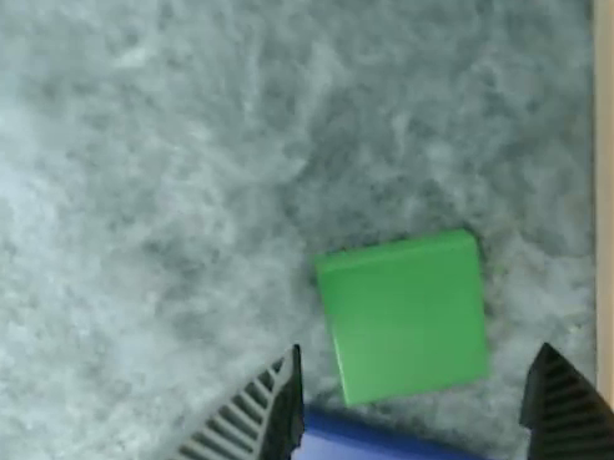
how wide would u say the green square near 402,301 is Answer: 3.5 cm
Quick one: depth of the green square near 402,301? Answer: 12.5 cm
